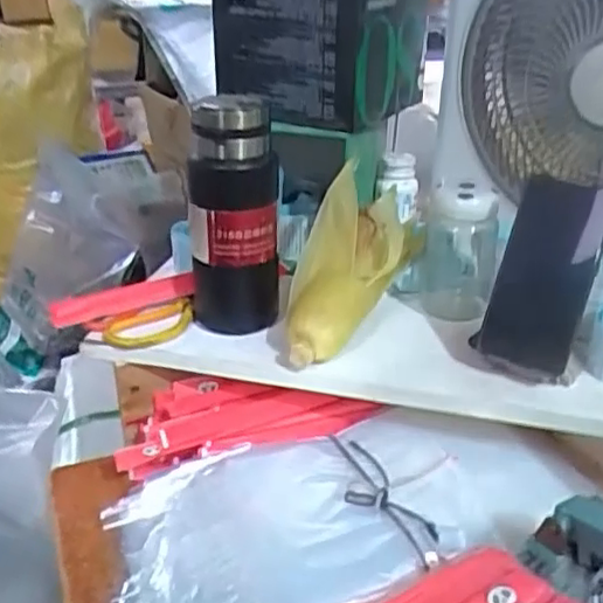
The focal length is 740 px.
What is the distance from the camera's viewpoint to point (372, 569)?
54.8 cm

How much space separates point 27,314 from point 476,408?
1.102 meters

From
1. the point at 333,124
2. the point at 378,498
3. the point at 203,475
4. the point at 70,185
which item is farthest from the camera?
the point at 70,185

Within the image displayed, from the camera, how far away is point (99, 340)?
700 mm

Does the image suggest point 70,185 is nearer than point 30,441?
No

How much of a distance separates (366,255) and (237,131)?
16.4 cm

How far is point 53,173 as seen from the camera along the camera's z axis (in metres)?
1.529

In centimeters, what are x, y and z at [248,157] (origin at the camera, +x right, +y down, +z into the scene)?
(-4.6, -12.5, 65.2)

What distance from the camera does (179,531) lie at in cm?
62.1

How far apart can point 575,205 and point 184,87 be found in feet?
3.066

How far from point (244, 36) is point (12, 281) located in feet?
3.300

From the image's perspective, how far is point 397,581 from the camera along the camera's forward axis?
0.531 m

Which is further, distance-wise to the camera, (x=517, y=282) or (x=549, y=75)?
(x=549, y=75)

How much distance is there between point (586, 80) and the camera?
29.33 inches

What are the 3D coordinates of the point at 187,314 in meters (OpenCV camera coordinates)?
(-0.111, 0.013, 0.728)

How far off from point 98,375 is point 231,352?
648 mm

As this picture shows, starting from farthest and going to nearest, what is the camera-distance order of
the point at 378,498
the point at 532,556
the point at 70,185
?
the point at 70,185 → the point at 378,498 → the point at 532,556

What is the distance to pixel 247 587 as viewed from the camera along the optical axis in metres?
0.549

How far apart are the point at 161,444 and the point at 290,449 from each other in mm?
117

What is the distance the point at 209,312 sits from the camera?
30.10 inches

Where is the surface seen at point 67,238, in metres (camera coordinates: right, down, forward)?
(-0.453, -0.121, 1.457)

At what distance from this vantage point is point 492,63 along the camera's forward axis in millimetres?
836

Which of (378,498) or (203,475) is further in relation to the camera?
(203,475)
